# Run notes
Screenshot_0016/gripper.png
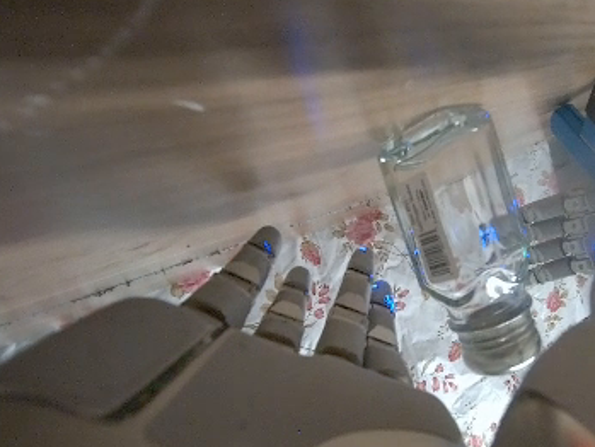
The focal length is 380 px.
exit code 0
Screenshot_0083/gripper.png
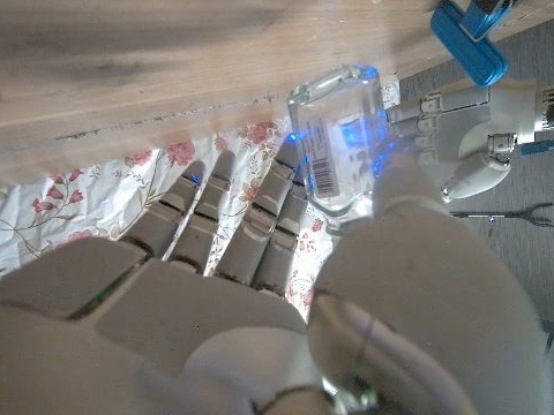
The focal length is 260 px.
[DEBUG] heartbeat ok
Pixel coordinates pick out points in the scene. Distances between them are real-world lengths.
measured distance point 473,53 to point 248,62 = 17.0 centimeters
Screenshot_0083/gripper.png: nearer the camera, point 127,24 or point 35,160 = point 127,24
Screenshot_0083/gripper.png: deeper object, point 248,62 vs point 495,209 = point 495,209
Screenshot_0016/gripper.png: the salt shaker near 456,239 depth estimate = 13.4 centimeters
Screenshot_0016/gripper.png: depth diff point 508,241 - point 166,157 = 3.9 centimeters
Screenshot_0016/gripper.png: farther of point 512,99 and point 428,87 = point 512,99
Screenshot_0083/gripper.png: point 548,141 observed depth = 29.8 centimeters
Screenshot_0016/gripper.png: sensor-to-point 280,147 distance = 11.3 centimeters
